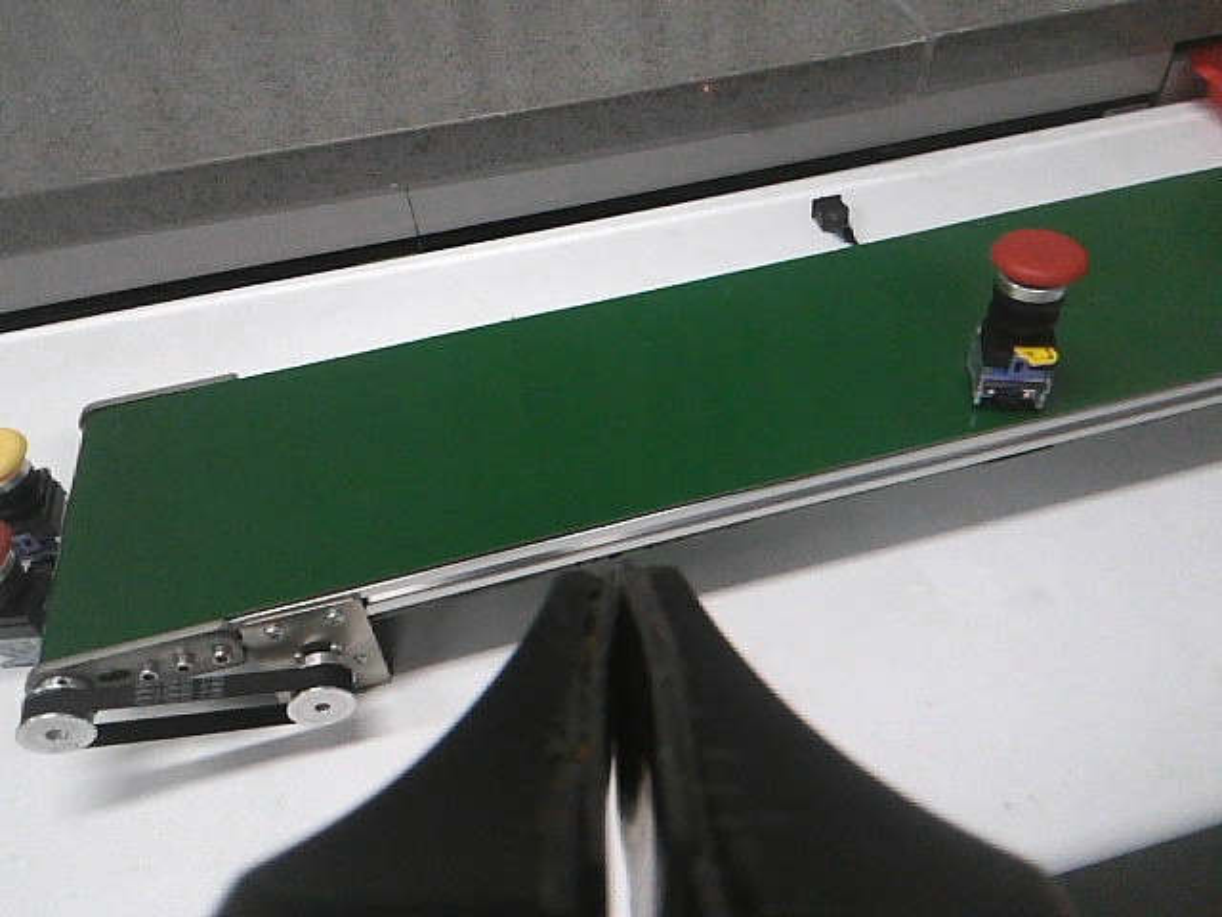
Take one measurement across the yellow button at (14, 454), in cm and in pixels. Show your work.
True size ~ 2.7 cm
Edge pixels: (14, 428), (14, 480)
Apparent size = 480 - 428 = 52 px
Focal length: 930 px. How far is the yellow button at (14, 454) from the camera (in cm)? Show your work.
Depth = focal length * true size / apparent size = 930 * 2.7 / 52 = 48.3 cm
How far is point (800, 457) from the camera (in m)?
0.42
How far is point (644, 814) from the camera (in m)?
0.10
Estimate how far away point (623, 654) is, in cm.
10.8
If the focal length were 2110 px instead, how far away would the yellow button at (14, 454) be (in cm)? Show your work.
Depth = focal length * true size / apparent size = 2110 * 2.7 / 52 = 109.6 cm
